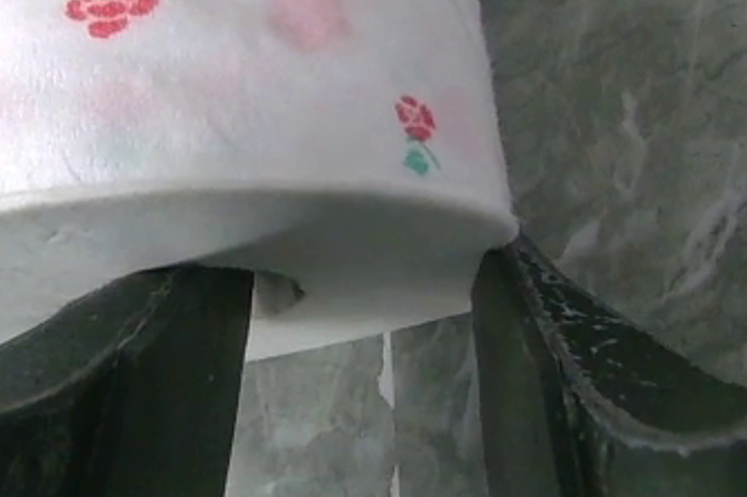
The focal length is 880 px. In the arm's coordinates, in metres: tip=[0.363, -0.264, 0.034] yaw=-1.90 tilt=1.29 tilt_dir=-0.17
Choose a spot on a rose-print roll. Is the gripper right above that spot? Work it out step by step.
Rose-print roll: pixel (146, 16)
Where the gripper would land: (406, 233)
Gap right in the picture ≈ 0.004 m
Gap up in the picture ≈ 0.007 m
Picture right, in the arm's axes = (cos(yaw), sin(yaw)) = (cos(-1.90), sin(-1.90)) = (-0.323, -0.946)
Picture up, in the arm's axes = (-sin(yaw), cos(yaw)) = (0.946, -0.323)
Move = gap right × picture right + gap up × picture up = 0.004 × (-0.323, -0.946) + 0.007 × (0.946, -0.323) = (0.005, -0.006) m
New position = tip + move = (0.363, -0.264) + (0.005, -0.006) = (0.368, -0.270) m
Distance to move = √(0.005² + (-0.006)²) = 0.008 m
Lined up (within 0.02 m)? 0.008 < 0.02, so yes
